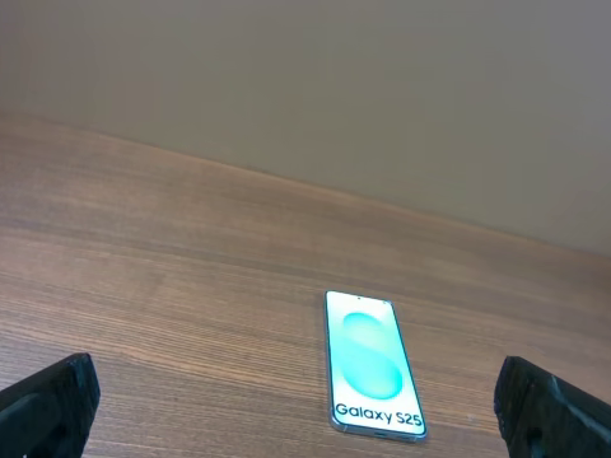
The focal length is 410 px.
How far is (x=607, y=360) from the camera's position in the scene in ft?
1.431

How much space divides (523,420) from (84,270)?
355mm

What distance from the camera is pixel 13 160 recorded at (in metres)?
0.470

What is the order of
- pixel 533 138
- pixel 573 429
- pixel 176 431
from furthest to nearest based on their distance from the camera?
pixel 533 138
pixel 176 431
pixel 573 429

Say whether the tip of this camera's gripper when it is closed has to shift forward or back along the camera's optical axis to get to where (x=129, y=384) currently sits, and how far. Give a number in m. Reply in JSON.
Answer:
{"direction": "forward", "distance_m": 0.176}

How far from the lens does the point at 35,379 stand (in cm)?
7.5

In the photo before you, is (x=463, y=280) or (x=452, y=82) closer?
(x=463, y=280)

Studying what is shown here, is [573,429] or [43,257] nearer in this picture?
[573,429]

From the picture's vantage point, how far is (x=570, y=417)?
0.235 feet

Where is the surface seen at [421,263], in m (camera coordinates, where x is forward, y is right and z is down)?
(0.513, 0.145, 0.044)

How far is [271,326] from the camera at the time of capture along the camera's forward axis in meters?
0.353

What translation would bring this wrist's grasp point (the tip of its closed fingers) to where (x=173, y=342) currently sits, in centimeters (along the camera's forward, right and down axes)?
(21.6, -9.8, 5.2)

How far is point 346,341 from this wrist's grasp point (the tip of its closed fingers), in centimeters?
26.5

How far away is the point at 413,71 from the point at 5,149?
20.36 inches

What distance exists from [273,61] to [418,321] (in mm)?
373

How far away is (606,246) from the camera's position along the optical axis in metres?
0.679

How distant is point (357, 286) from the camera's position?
43.5 cm

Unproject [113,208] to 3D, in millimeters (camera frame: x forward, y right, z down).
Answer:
(444, -207, -23)

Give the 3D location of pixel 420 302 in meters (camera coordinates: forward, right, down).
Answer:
(0.442, 0.123, 0.078)

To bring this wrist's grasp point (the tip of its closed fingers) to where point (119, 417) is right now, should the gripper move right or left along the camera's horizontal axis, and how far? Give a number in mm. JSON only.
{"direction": "left", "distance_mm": 113}

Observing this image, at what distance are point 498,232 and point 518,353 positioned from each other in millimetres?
297

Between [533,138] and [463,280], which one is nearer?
[463,280]

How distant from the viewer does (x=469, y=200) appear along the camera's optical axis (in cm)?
64.1

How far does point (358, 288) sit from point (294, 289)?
0.236ft

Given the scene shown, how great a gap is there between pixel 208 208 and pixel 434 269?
0.286 m

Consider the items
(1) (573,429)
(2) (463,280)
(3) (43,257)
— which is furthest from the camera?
(2) (463,280)

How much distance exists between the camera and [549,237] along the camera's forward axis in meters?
0.672
